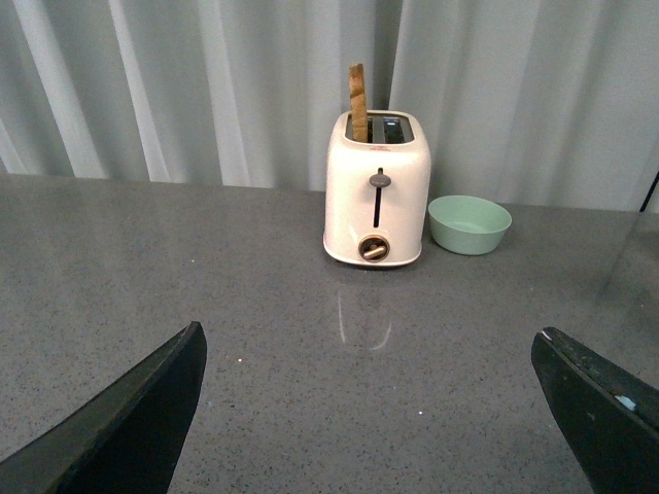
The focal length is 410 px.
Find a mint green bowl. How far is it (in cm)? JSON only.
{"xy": [470, 216], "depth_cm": 66.7}
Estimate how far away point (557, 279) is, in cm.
55.2
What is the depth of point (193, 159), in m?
0.79
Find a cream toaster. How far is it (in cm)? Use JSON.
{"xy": [378, 177], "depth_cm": 45.9}
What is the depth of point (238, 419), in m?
0.36
